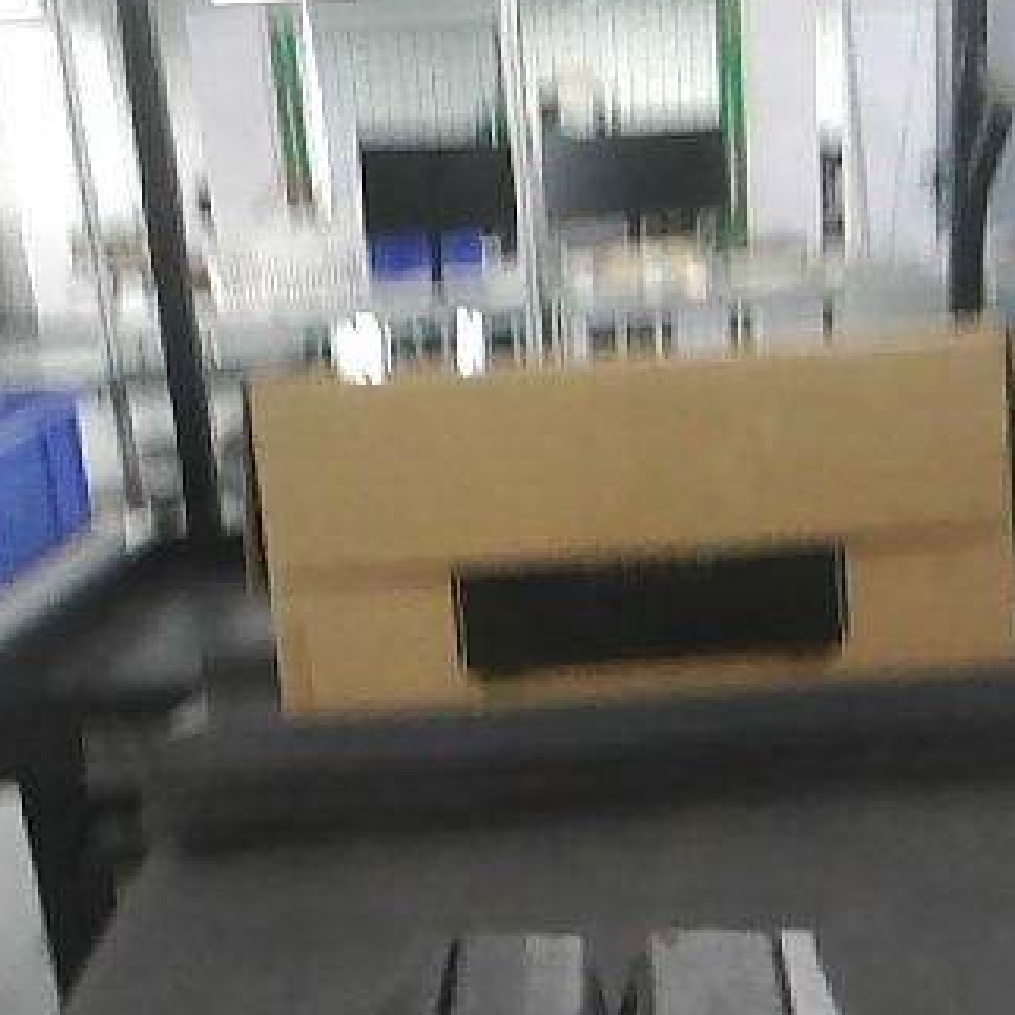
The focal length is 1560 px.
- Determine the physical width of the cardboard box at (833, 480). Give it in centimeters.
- 19.9 centimeters
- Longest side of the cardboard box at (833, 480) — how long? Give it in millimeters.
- 447 millimeters
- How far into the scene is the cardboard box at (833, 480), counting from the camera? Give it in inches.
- 36.7 inches
